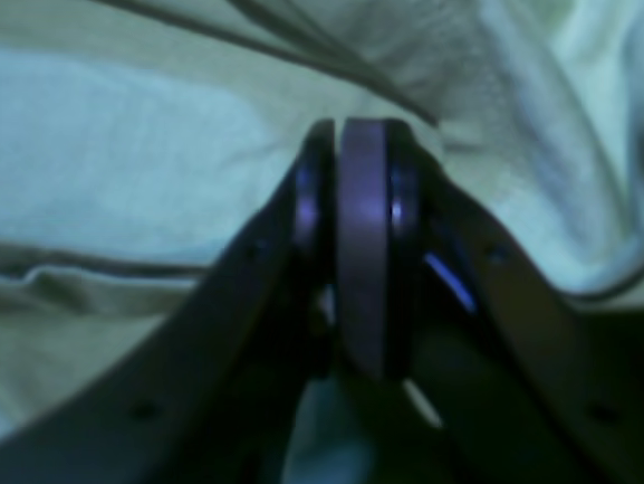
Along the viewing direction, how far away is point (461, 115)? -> Around 11.6 centimeters.
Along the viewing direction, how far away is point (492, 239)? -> Around 8.5 centimeters.
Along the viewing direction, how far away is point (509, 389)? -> Around 6.9 centimeters.
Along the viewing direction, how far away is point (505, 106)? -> Around 11.2 centimeters.
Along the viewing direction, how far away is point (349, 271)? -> Around 9.1 centimeters.
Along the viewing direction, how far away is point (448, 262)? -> Around 8.7 centimeters.
